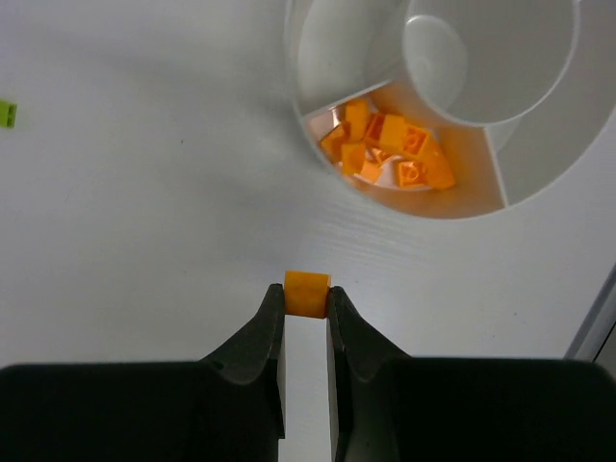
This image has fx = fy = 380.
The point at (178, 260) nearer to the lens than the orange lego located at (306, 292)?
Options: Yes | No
No
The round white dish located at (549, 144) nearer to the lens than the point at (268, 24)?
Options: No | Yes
Yes
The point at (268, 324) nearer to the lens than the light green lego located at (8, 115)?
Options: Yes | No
Yes
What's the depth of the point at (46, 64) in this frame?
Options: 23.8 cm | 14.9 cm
23.8 cm
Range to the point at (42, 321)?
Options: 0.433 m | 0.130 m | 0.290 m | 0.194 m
0.290 m
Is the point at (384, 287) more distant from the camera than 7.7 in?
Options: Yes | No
Yes
